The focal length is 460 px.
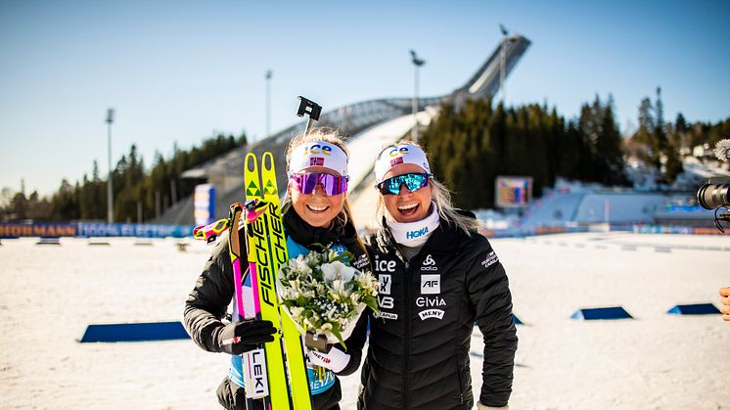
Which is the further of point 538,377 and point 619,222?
point 619,222

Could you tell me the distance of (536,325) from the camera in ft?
24.8

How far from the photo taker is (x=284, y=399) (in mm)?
2305

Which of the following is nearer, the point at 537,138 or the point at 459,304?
the point at 459,304

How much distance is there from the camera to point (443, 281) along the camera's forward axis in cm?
246

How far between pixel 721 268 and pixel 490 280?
16175mm

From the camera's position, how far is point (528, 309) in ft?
28.5

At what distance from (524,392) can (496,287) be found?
9.88 ft

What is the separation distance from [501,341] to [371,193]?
35033mm

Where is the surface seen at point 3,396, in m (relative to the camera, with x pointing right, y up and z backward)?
(-3.50, -1.86, -4.49)

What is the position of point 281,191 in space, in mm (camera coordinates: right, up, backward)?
(-6246, 1023, -34656)

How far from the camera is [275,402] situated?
229 centimetres

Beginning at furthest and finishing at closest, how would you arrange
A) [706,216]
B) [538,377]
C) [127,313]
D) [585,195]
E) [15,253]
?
[585,195]
[706,216]
[15,253]
[127,313]
[538,377]

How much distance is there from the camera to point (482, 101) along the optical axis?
1978 inches

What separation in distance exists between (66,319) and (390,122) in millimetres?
58886

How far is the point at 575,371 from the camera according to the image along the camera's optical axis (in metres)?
5.49

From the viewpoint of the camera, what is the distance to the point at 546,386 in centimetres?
502

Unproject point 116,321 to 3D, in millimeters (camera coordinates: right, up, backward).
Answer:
(-3935, -1847, -7363)

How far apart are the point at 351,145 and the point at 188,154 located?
2777cm

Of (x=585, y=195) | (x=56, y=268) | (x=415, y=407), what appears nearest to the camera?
(x=415, y=407)

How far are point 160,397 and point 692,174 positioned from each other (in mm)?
74902

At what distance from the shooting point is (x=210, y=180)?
159 feet
